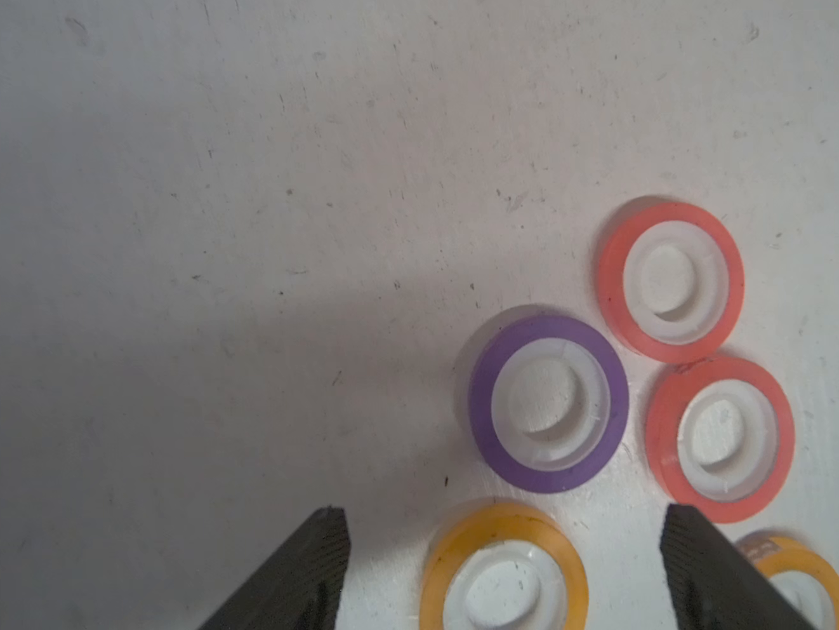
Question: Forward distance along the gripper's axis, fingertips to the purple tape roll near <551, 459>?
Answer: 3.9cm.

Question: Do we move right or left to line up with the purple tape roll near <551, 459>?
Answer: Right.

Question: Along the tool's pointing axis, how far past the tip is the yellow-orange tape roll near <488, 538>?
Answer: 2.2cm.

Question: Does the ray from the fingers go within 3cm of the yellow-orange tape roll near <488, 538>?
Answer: No.

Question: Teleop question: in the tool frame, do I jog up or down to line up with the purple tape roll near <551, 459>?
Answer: Down.

